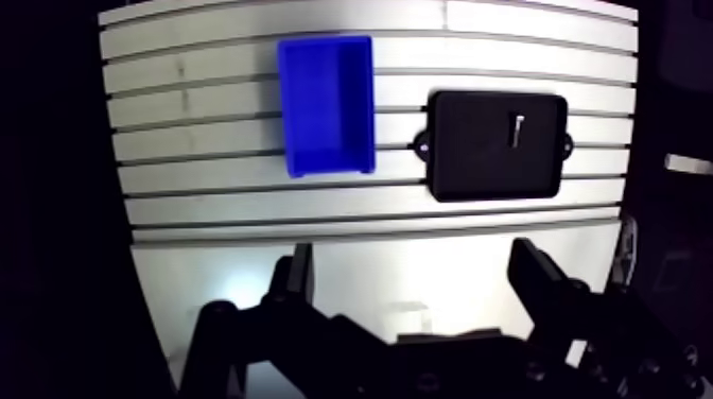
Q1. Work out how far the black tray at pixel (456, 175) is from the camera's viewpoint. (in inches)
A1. 21.3 inches

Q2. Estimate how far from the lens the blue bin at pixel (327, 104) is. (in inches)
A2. 19.9 inches

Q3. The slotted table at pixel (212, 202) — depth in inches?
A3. 21.7 inches

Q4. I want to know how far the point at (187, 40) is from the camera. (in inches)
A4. 18.5 inches

